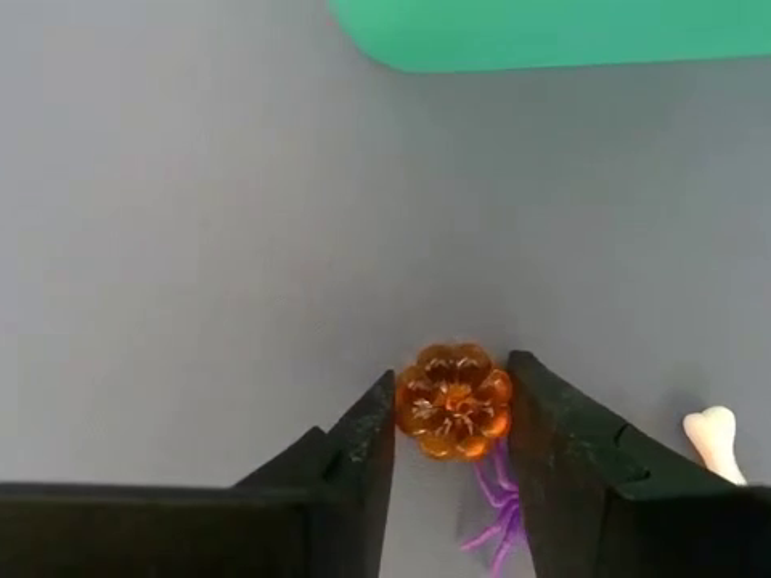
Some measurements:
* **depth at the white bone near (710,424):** 3.9 inches
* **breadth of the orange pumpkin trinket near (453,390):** 0.8 inches
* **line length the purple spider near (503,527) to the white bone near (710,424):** 1.8 inches
